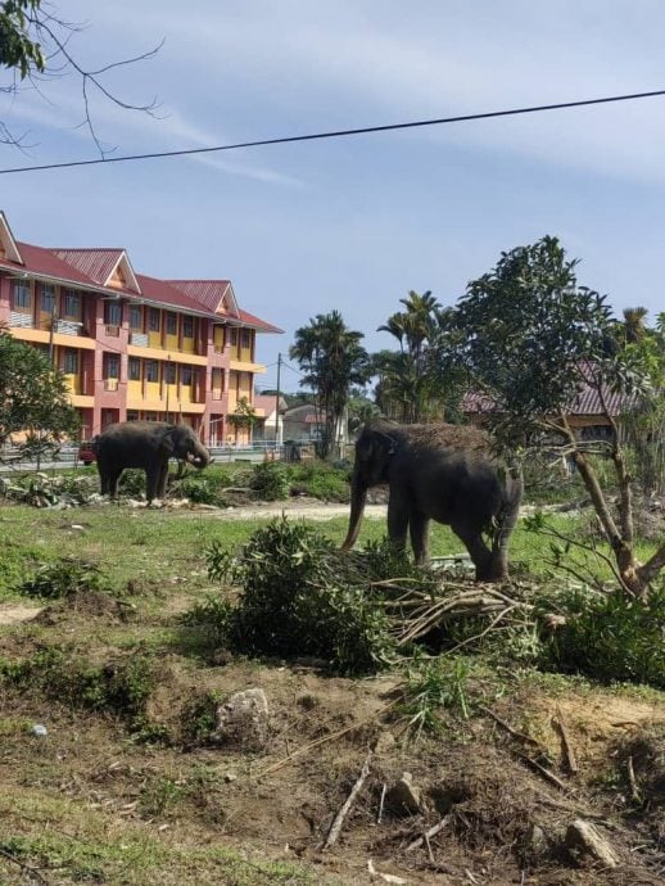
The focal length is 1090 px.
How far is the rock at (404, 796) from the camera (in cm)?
650.8
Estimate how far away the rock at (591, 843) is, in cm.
588.5
